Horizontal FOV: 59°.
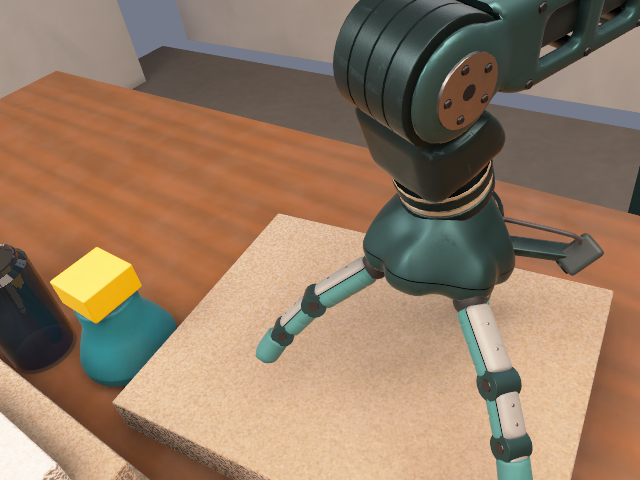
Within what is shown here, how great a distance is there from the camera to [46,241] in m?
0.766

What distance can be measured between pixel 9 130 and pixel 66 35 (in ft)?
6.307

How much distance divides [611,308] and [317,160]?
434 mm

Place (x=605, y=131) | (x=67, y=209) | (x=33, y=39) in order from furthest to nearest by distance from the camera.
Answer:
(x=33, y=39), (x=605, y=131), (x=67, y=209)

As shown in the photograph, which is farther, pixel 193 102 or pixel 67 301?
pixel 193 102

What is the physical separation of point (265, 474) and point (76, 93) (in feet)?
3.163

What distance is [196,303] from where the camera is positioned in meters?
0.634

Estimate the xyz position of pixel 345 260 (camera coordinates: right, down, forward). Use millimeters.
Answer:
(26, 21, 592)

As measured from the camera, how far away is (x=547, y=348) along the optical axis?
47.4cm

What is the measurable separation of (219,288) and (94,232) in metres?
0.274

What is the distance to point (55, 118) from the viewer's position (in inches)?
41.91

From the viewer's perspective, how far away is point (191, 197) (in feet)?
2.612

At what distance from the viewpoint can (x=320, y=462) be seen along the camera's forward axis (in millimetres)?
427

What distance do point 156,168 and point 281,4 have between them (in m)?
2.324

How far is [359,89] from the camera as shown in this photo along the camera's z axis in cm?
27.3

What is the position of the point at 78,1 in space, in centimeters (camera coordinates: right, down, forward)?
(-114.2, -112.8, 270.0)

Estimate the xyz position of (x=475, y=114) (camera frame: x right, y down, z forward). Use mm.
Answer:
(74, -60, 272)

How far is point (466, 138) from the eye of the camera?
0.291 metres

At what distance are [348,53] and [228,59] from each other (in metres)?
3.114

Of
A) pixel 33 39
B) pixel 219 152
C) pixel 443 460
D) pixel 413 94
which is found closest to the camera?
pixel 413 94

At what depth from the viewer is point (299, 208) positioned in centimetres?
74.0

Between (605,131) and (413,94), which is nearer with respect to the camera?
(413,94)

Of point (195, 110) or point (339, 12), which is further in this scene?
point (339, 12)
